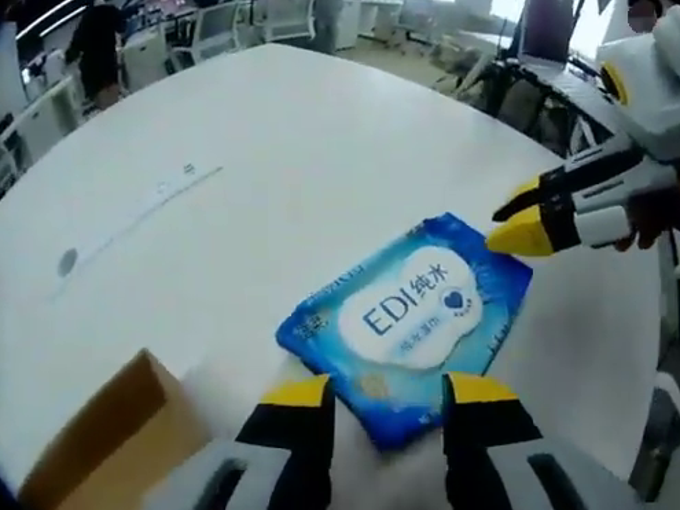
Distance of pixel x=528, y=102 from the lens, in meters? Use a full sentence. The camera sees pixel x=528, y=102 at a depth of 1.455 meters.
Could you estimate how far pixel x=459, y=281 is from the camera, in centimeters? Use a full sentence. The camera sees pixel x=459, y=281 at a depth of 20.1 centimeters.
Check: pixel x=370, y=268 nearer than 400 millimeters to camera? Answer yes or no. yes
